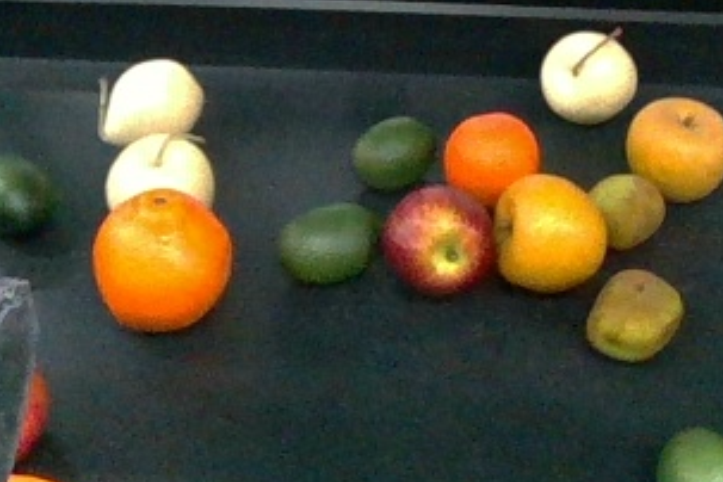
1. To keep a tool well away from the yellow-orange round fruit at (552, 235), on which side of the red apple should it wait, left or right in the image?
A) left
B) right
A) left
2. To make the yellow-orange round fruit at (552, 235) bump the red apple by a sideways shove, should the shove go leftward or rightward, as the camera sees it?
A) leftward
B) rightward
A) leftward
